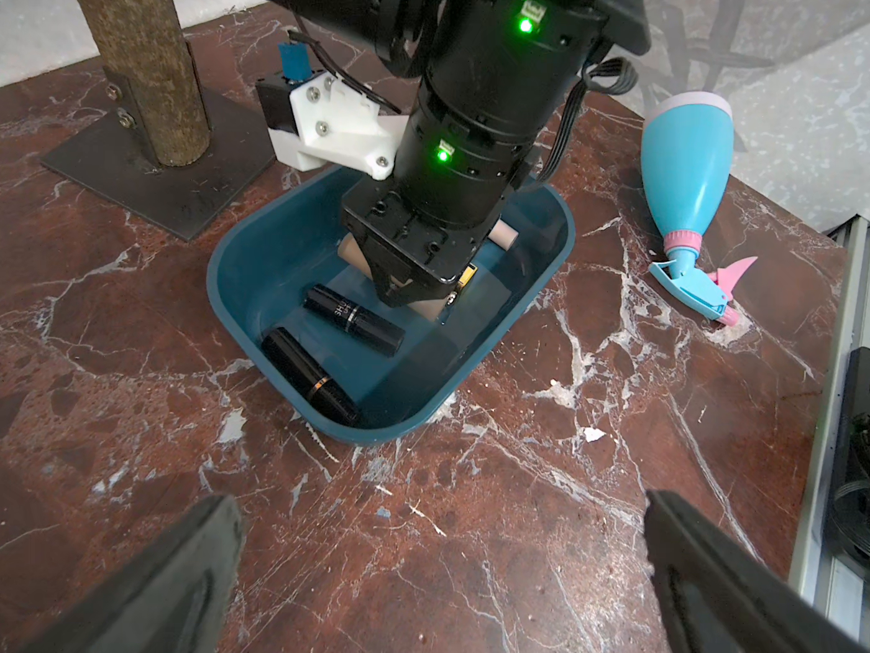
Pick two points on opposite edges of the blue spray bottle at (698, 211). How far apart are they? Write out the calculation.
Physical span ~ 21.2 cm
Opposite edges: (688, 92), (707, 318)
Apparent span = sqrt((707 - 688)**2 + (318 - 92)**2) = 227 px
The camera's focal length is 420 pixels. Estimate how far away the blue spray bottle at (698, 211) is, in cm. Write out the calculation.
Depth = focal length * physical span / apparent span = 420 * 21.2 / 227 = 39.2 cm
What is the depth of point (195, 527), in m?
0.082
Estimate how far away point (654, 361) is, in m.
0.351
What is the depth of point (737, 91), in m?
0.529
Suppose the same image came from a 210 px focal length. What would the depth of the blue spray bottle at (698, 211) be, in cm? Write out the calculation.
Depth = focal length * physical span / apparent span = 210 * 21.2 / 227 = 19.6 cm
